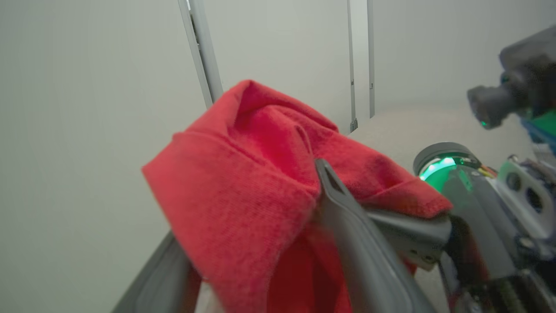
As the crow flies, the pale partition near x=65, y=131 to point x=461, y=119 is 1162mm.
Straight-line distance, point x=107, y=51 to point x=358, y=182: 579mm.
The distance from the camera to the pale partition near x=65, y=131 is 403mm.
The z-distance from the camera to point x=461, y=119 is 766mm.
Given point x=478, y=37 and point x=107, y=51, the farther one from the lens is point x=478, y=37.
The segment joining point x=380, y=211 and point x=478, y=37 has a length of 1180mm.
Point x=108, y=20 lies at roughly 434mm from the camera.
